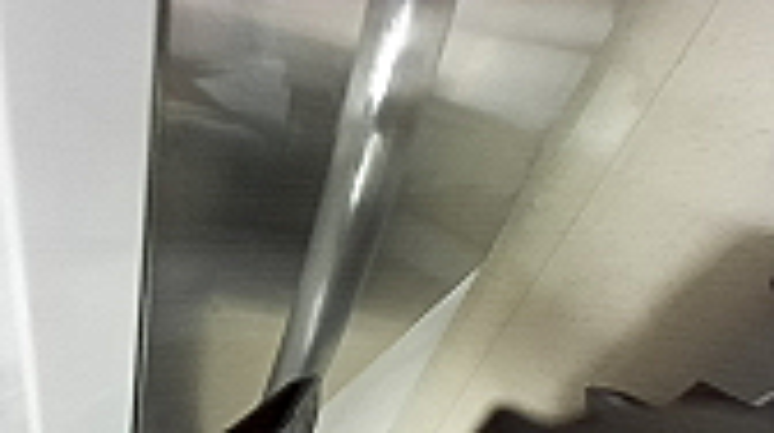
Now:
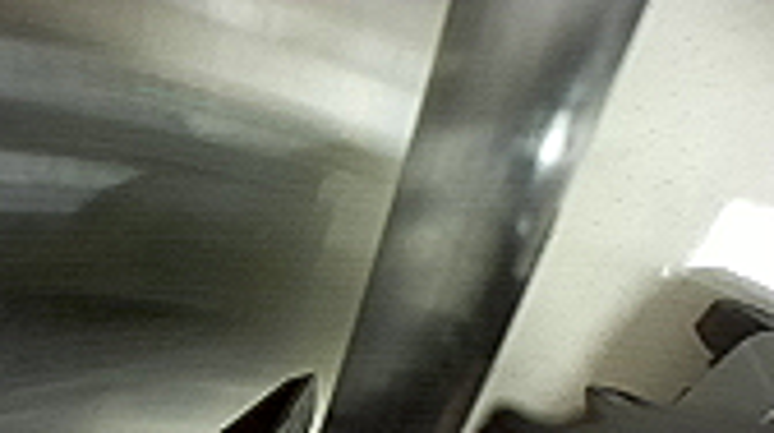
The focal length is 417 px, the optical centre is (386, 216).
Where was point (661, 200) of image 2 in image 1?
[751, 151]
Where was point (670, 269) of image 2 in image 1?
[753, 224]
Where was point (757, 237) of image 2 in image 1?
out of view
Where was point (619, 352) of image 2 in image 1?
[686, 302]
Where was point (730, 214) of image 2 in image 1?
out of view
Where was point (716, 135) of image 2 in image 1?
out of view
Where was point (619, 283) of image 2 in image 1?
[694, 234]
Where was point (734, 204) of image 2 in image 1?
out of view
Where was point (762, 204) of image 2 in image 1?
out of view
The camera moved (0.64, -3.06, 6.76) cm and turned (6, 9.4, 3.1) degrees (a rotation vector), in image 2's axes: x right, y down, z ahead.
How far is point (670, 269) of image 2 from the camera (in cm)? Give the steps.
Same point in image 1: (753, 224)
Lens distortion: small
Without the rotation = (753, 224) rotated by (-6, -9.4, -3.1) degrees = (648, 249)
Shift in x = 648 − 670 = -22 px
Pixels from centre = 648 − 386 = 262 px
Depth = (focal length × move right − pixels from centre × move ahead) / shift = (417 × 0.64 − 262 × 6.76) / (-22) = (266.88 − 1771.12) / (-22) = -1504.24 / (-22) = 68.4 cm
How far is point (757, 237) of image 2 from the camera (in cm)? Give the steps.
Same point in image 1: out of view, so can't triangulate
Estimated depth ≈ 64.2 cm
